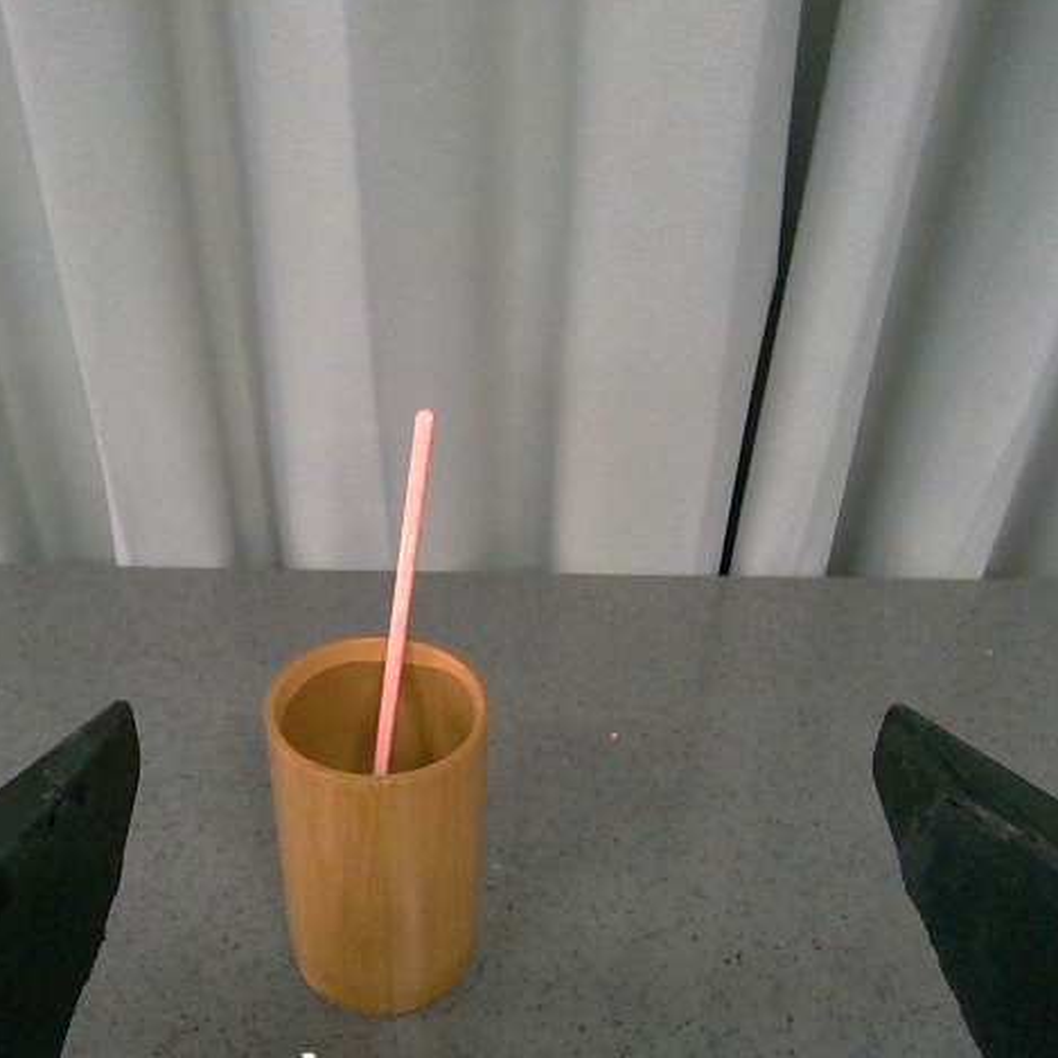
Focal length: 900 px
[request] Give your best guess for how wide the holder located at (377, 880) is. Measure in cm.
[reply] Around 7.6 centimetres, I'd say.
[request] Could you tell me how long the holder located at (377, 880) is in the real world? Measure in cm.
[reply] About 14.7 centimetres.
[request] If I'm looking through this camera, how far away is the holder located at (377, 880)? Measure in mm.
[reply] Roughly 315 millimetres.
